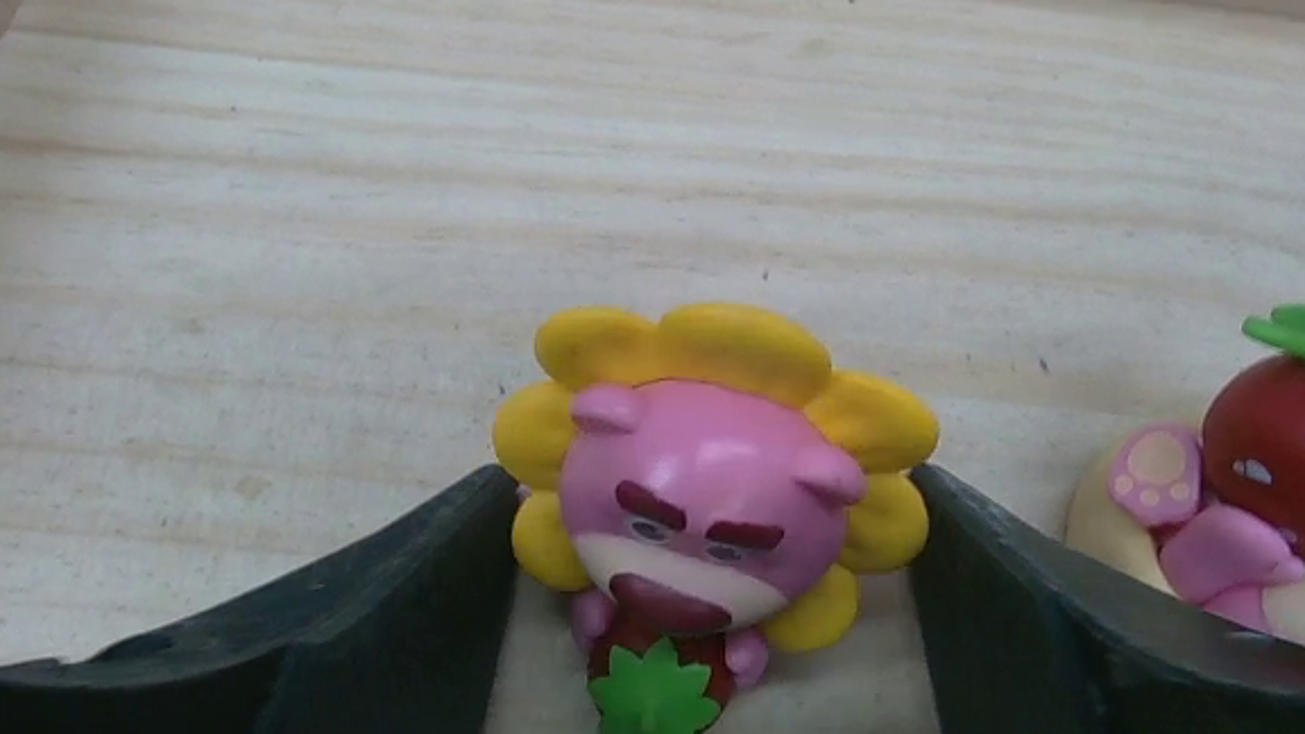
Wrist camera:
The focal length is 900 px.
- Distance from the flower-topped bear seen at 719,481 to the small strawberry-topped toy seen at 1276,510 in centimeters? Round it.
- approximately 8 centimetres
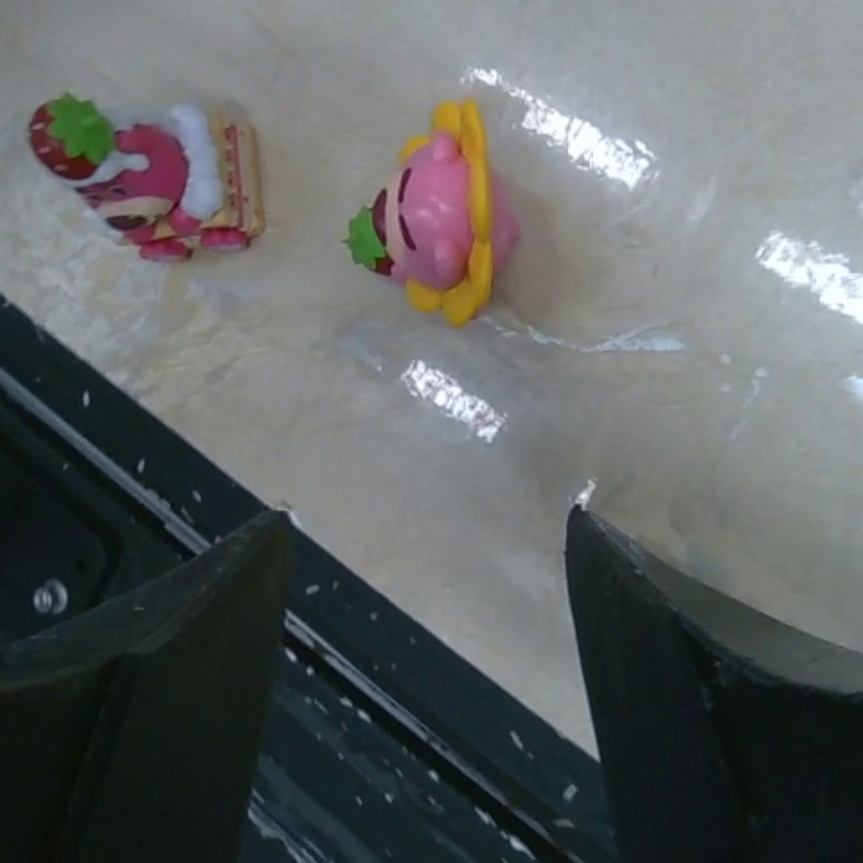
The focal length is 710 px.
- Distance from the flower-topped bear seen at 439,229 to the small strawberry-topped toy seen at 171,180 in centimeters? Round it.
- approximately 10 centimetres
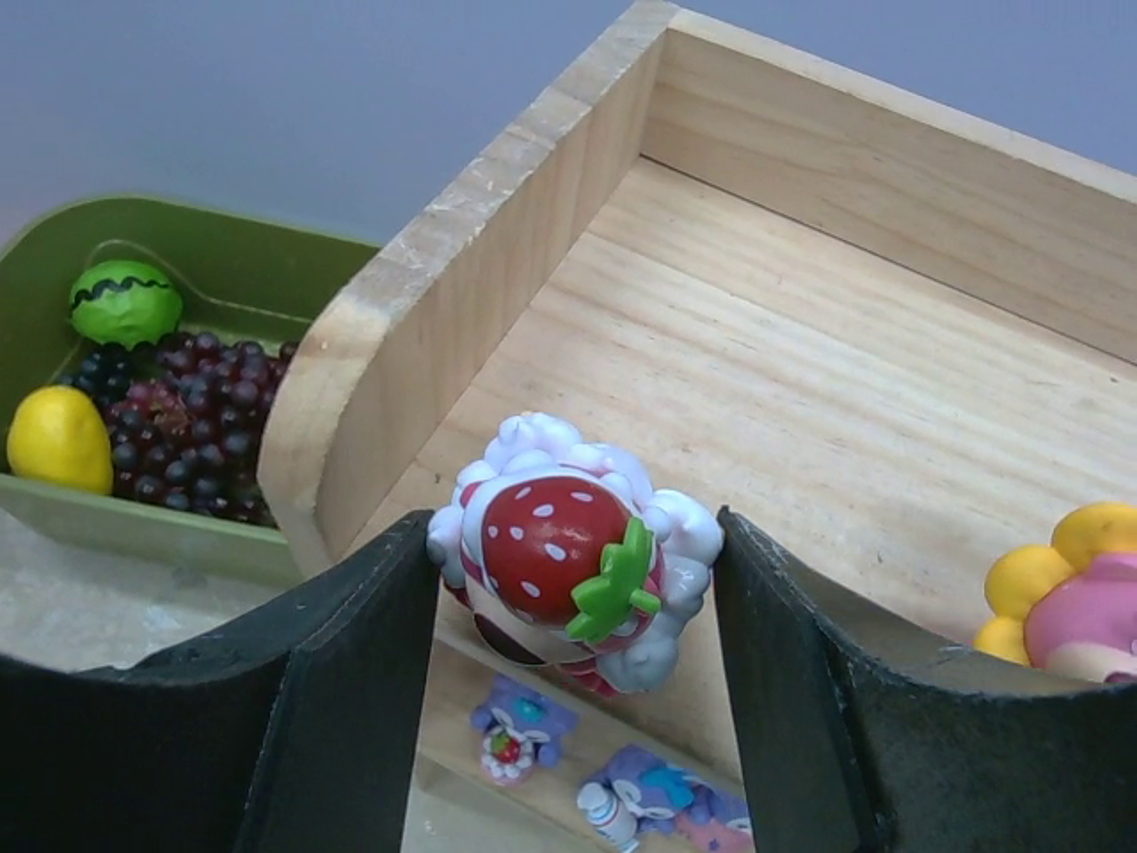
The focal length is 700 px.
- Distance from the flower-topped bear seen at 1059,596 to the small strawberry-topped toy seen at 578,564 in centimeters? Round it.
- approximately 10 centimetres
